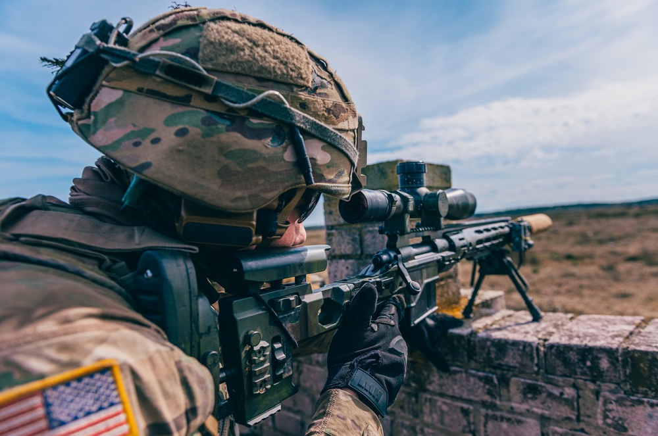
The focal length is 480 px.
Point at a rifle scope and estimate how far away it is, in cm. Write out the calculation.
Location: (408, 200)
Edge pixels: (339, 204), (474, 196)
Size in pixels = √((474 - 339)² + (204 - 196)²) = 135 px
Physical size ≈ 20.4 cm
Distance from the camera = focal length × physical size / size in pixels = 480 × 20.4 / 135 = 72.5 cm
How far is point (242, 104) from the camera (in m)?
0.432
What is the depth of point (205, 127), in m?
0.424
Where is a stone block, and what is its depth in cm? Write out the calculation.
Location: (589, 347)
Edge pixels: (546, 365), (641, 320)
Size in pixels = √((641 - 546)² + (365 - 320)²) = 105 px
Physical size ≈ 15.2 cm
Distance from the camera = focal length × physical size / size in pixels = 480 × 15.2 / 105 = 69.5 cm
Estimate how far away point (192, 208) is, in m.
0.430
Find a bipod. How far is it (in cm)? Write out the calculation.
Location: (500, 269)
Edge pixels: (473, 264), (543, 314)
Size in pixels = √((543 - 473)² + (314 - 264)²) = 86 px
Physical size ≈ 16.2 cm
Distance from the camera = focal length × physical size / size in pixels = 480 × 16.2 / 86 = 90.4 cm
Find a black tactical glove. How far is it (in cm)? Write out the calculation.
Location: (370, 350)
Edge pixels: (367, 404), (371, 285)
Size in pixels = √((371 - 367)² + (404 - 285)²) = 119 px
Physical size ≈ 13.8 cm
Distance from the camera = focal length × physical size / size in pixels = 480 × 13.8 / 119 = 55.7 cm
